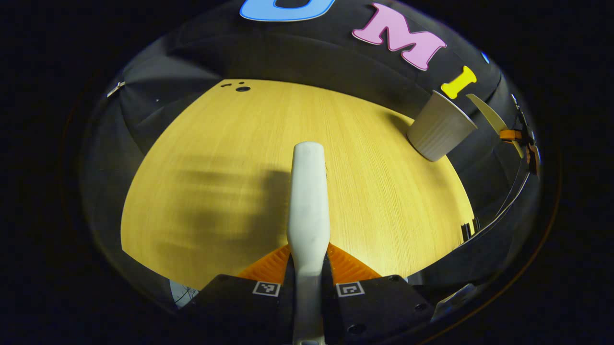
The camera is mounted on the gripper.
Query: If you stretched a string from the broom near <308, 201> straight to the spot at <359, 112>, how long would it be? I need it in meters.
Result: About 0.52 m.
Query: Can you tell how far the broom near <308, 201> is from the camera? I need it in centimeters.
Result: About 12 cm.
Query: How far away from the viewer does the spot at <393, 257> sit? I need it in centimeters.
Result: About 21 cm.
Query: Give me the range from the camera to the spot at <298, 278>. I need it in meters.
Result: About 0.09 m.
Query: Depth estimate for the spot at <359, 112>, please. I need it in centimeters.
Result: About 50 cm.
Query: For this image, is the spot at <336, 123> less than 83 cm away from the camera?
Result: Yes.
